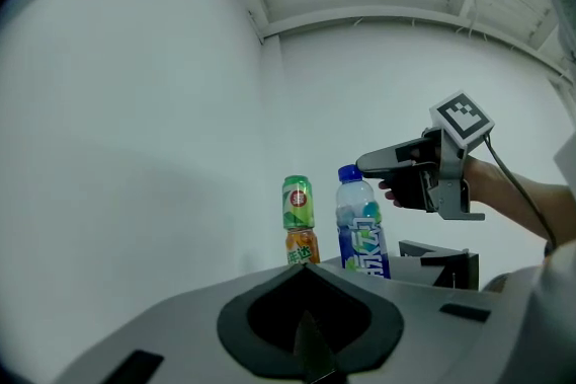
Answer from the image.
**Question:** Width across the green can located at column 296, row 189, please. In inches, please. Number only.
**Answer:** 2.2

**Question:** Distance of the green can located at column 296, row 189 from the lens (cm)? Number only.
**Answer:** 30.0

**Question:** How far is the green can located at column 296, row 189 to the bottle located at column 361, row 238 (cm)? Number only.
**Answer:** 15.5

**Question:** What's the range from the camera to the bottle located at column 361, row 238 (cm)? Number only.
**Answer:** 19.1

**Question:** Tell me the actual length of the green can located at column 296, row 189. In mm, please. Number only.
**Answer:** 103

